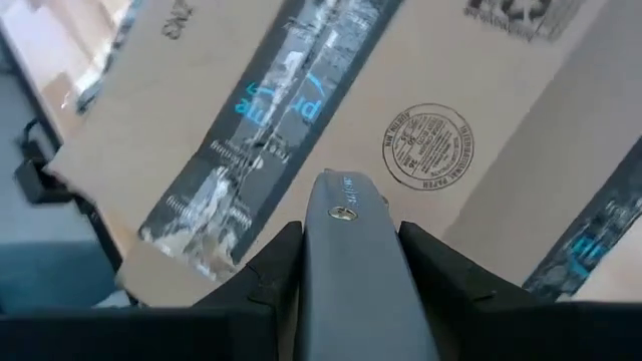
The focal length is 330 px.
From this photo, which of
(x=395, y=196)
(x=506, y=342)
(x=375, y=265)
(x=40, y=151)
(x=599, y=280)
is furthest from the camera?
(x=40, y=151)

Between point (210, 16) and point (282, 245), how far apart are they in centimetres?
21.0

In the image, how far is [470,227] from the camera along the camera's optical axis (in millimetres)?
187

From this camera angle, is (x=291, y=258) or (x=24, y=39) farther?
(x=24, y=39)

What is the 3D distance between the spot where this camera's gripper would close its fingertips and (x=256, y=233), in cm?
12.5

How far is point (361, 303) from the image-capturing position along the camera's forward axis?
0.216 feet

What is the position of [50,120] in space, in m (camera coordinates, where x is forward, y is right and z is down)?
(0.406, -0.337, -0.075)

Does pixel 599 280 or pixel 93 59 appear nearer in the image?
pixel 599 280

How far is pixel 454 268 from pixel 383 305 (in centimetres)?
1.9

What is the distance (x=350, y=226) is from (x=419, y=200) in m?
0.11

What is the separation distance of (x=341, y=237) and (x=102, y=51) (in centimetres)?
43.4

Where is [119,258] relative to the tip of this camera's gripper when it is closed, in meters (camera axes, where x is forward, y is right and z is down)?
(0.268, -0.242, 0.072)

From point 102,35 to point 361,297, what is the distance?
46.1 centimetres

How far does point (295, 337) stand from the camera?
0.07 m

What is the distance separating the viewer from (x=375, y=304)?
6.6 cm

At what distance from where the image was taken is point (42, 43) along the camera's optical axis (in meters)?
0.41

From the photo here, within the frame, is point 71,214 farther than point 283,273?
Yes

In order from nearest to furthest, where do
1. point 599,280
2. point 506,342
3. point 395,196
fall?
1. point 506,342
2. point 395,196
3. point 599,280

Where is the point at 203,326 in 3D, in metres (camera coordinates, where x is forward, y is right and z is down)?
(0.035, -0.012, 0.016)

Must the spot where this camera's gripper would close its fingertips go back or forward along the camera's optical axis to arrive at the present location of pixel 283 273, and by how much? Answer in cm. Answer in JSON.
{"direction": "back", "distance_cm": 3.9}

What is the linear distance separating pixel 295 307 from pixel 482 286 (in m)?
0.04

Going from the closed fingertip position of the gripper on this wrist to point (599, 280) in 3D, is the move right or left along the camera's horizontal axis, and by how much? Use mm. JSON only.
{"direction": "right", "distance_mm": 217}

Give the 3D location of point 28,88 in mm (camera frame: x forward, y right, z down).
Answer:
(415, -373, -117)

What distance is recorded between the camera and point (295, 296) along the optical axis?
0.264 feet

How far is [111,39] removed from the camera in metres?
0.38

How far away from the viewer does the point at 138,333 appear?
0.04m

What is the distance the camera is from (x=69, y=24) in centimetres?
39.9
